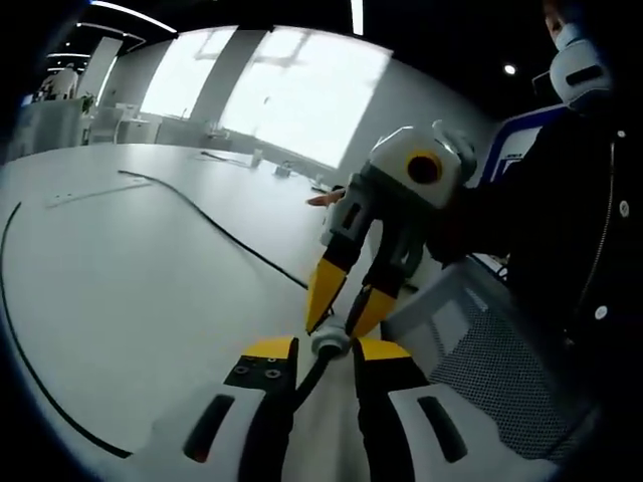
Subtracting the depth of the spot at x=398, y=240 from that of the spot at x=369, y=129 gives 188.0 cm.
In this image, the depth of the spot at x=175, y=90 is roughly 223.5 cm.
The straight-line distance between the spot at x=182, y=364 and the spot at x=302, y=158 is 240.1 cm.
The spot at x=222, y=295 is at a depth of 22.0 cm.
